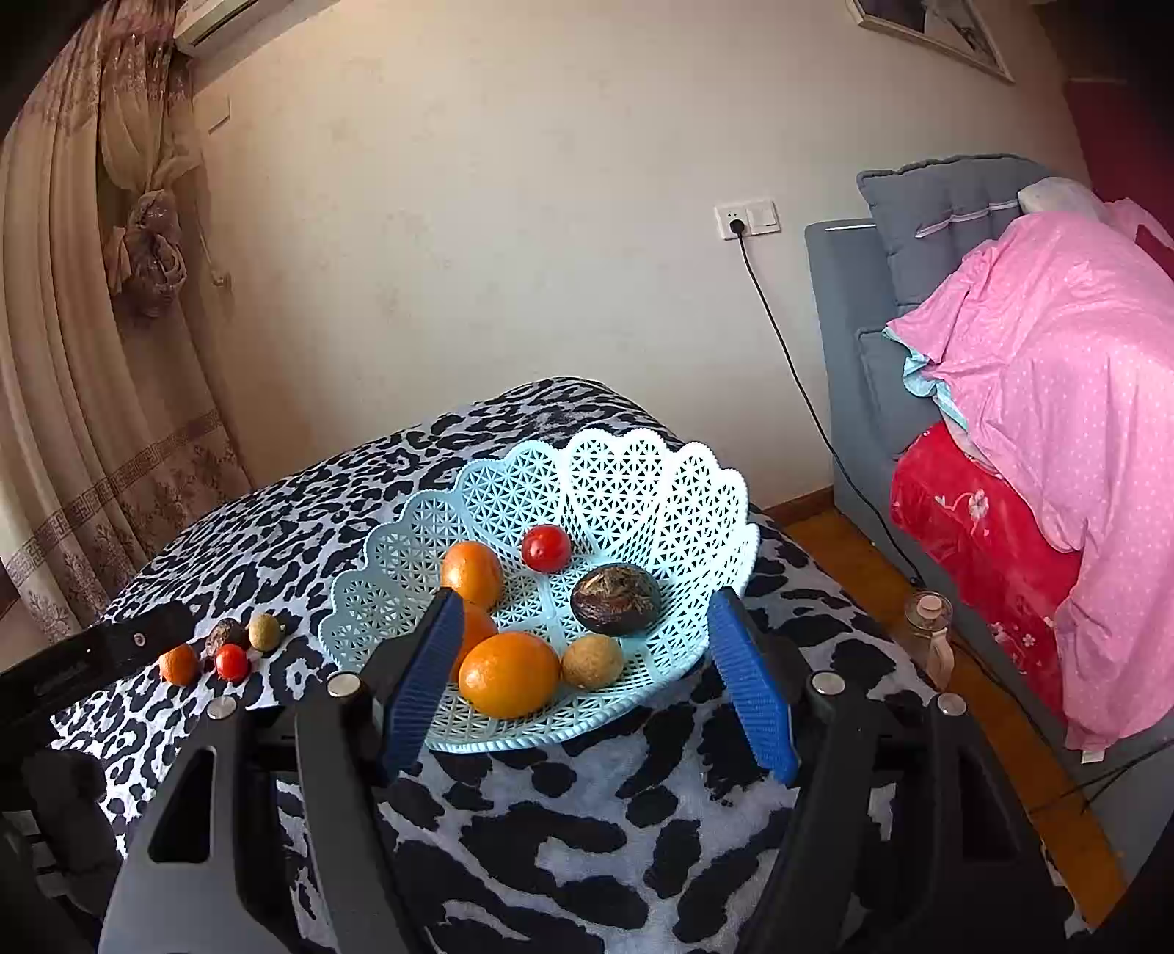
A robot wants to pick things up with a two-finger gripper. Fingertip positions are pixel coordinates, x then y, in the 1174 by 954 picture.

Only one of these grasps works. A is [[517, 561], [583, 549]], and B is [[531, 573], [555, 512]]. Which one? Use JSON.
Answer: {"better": "A", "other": "blocked"}

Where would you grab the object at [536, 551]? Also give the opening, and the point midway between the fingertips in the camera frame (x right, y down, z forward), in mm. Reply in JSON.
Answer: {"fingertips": [[511, 548], [594, 569]], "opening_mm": 65, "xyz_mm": [-18, 45, 265]}

